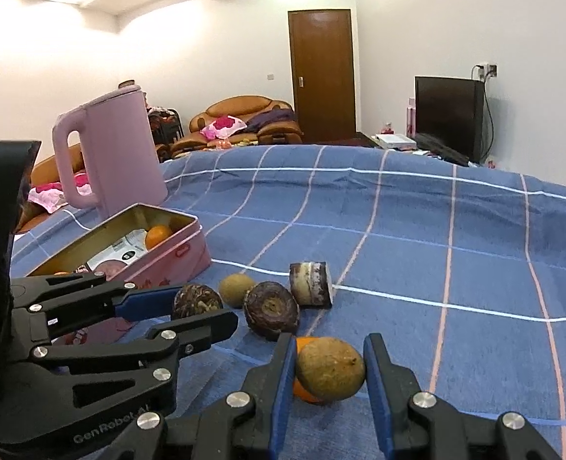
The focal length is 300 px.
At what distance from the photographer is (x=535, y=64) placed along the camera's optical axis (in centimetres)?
80.8

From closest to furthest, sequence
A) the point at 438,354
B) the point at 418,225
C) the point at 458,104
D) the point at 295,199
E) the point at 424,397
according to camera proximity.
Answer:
the point at 424,397 → the point at 438,354 → the point at 418,225 → the point at 295,199 → the point at 458,104

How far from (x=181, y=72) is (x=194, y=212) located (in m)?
4.33

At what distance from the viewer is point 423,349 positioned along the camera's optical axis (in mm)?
169

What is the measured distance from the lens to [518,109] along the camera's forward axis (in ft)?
3.33

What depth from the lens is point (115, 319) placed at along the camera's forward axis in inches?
8.44

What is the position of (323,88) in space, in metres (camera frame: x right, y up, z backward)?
(0.524, 2.099, -4.061)

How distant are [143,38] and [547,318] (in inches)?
201.00

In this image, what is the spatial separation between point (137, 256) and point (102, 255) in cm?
5.6

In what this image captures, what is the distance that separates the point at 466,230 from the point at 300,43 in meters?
4.39

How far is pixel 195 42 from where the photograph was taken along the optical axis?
11.910ft

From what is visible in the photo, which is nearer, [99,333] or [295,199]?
[99,333]

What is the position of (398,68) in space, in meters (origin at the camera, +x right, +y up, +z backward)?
(1.043, 1.606, -2.457)

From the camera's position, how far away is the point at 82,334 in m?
0.19

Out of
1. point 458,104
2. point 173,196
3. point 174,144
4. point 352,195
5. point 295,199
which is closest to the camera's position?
point 352,195

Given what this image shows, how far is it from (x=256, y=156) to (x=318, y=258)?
9.21 inches

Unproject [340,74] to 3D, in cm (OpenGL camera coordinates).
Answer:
(75.1, 231.2, -396.1)

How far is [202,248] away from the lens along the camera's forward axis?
11.30 inches

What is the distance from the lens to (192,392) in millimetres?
166

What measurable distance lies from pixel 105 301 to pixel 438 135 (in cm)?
194.6

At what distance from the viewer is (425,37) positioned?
70.30 inches

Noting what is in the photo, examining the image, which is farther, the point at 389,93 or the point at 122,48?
the point at 122,48
